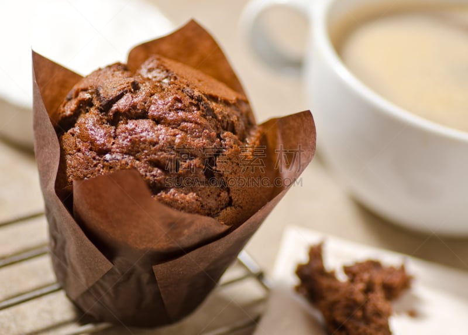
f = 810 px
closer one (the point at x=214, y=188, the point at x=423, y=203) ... The point at x=214, y=188.
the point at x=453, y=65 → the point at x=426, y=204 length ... 6 centimeters.
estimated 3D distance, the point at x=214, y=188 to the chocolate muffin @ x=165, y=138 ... 2 centimeters.
